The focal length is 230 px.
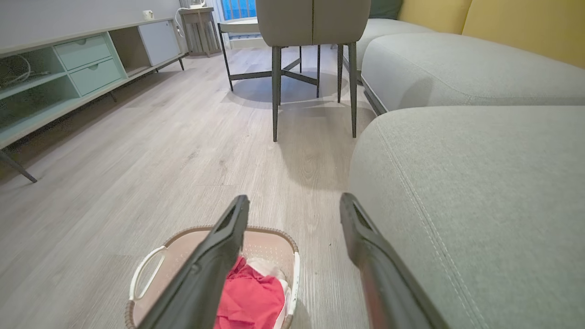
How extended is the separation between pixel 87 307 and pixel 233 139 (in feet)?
2.674

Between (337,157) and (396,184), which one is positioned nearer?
(396,184)

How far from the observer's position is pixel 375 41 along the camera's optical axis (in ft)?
4.405

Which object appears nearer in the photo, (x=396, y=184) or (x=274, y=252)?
(x=396, y=184)

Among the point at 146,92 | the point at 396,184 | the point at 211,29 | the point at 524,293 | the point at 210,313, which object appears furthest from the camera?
the point at 211,29

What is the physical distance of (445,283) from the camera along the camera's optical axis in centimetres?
22.9

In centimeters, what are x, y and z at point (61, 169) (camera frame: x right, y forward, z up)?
(-111.3, 104.7, -3.3)

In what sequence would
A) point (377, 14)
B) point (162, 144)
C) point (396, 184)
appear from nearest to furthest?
point (396, 184), point (162, 144), point (377, 14)

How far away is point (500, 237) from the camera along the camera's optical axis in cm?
22.9

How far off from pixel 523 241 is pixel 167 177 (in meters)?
1.036

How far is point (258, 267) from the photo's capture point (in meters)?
0.515

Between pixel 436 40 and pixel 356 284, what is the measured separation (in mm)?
1142

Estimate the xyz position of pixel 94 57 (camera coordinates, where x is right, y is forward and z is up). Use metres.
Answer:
(-1.278, 1.412, 0.680)

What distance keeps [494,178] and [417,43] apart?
3.273 ft

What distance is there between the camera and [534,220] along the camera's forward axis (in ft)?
0.762

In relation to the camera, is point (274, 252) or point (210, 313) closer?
point (210, 313)

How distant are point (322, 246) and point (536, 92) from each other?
2.202 feet

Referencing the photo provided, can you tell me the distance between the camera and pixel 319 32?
85.5 centimetres

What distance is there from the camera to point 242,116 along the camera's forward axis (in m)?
1.378

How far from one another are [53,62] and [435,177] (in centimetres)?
191.7

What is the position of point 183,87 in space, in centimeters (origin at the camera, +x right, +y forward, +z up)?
(-94.3, 196.0, 65.4)

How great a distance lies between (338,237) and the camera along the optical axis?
2.084ft

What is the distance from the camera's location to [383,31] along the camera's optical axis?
153.6 centimetres
